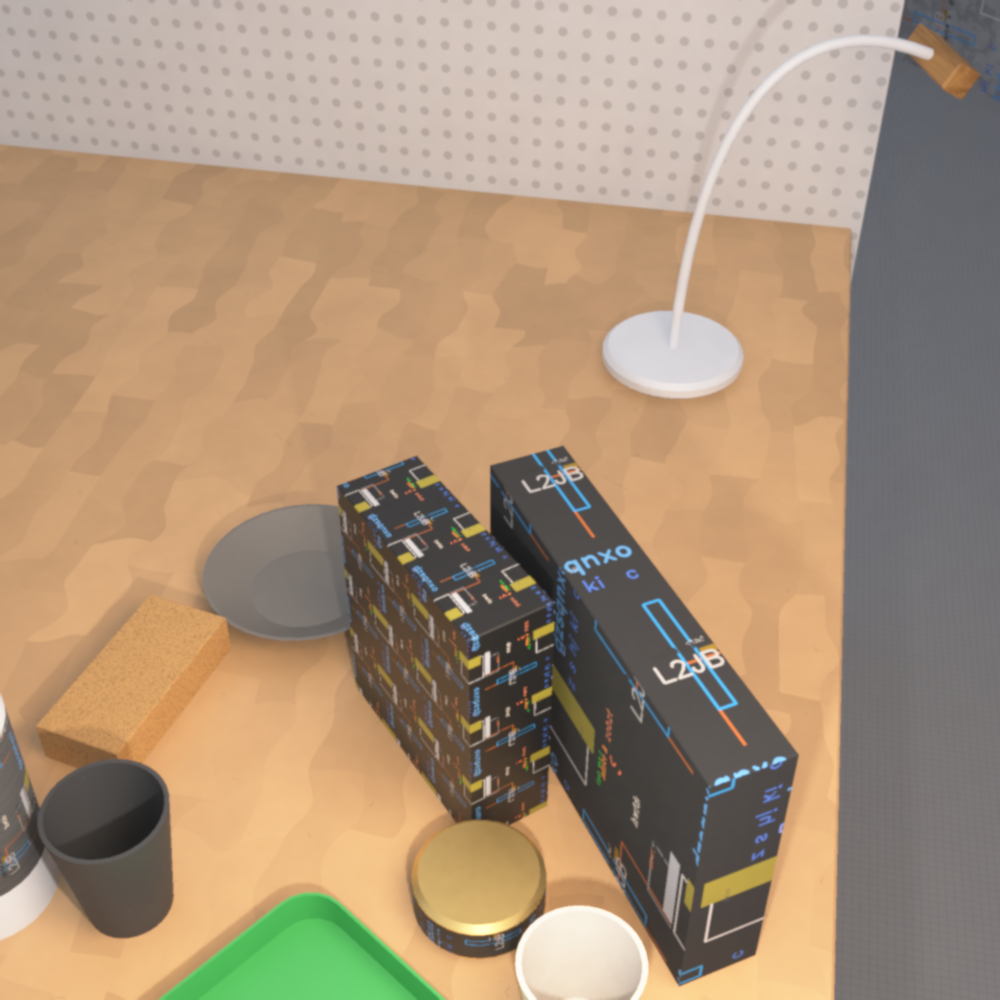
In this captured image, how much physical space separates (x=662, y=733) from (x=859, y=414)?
1.722 m

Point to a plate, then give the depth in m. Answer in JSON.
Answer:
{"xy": [281, 574], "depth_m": 1.124}

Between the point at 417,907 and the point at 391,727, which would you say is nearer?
the point at 417,907

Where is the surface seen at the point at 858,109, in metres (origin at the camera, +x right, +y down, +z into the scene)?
(0.381, -0.415, 1.477)

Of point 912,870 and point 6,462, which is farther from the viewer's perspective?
point 912,870

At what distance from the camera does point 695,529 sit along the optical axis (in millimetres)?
1172

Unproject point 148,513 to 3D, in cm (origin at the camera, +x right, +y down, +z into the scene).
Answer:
(-30.1, 1.2, 118.8)

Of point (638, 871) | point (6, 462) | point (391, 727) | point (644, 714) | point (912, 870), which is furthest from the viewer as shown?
point (912, 870)

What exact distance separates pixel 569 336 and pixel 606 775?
0.624 m

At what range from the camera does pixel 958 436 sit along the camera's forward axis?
2335mm

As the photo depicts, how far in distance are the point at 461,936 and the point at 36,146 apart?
124.6 cm

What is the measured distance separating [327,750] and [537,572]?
0.721 ft

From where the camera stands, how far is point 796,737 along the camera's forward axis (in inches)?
39.35

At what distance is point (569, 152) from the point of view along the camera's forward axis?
62.05 inches

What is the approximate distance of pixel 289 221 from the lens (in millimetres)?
1576

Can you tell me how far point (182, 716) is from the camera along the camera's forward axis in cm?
101.4

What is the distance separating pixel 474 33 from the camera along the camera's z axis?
4.953ft

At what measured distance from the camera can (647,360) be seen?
52.47 inches
